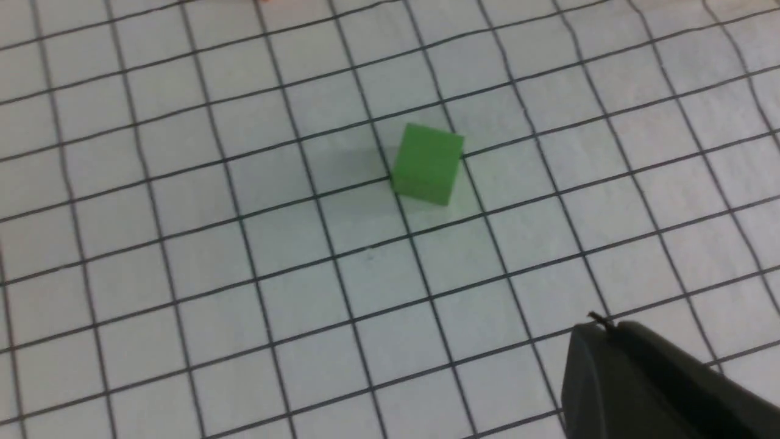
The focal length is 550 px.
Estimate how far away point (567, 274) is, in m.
0.324
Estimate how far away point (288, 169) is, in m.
0.347
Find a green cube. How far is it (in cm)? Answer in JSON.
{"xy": [431, 147], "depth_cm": 31.2}
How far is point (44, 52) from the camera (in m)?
0.375
